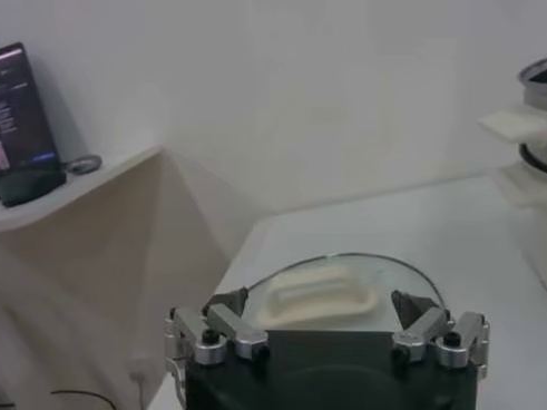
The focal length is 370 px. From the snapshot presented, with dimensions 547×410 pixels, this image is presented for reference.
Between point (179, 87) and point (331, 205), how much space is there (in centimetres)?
38.2

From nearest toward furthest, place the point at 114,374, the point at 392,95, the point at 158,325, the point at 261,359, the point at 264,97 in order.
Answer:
the point at 261,359
the point at 392,95
the point at 264,97
the point at 158,325
the point at 114,374

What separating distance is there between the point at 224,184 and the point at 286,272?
31.4 centimetres

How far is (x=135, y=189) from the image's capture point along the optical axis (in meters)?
0.872

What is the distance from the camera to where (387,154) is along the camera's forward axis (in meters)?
0.685

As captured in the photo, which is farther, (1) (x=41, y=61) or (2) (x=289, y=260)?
(1) (x=41, y=61)

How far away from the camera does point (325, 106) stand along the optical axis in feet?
2.240

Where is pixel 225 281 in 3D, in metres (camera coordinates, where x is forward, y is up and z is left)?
(0.607, -0.124, 0.077)

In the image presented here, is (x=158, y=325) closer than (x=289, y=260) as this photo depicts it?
No

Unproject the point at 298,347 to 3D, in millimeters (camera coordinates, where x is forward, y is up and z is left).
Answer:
(151, -59, -10)

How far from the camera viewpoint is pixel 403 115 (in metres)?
0.651

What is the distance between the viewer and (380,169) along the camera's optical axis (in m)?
0.699

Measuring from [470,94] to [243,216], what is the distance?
0.511 m

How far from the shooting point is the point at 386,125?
26.22 inches

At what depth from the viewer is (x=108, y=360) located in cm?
114.9

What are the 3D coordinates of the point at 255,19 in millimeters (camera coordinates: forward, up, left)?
(660, 331, 31)

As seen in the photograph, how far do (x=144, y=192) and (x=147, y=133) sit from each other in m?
0.141

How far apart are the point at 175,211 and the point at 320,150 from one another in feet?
1.212

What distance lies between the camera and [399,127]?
0.660 metres

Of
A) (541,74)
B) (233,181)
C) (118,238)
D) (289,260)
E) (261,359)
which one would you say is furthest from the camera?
(118,238)

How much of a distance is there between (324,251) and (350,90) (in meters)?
0.299

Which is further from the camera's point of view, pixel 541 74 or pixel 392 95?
pixel 392 95

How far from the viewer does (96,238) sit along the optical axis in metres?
0.964
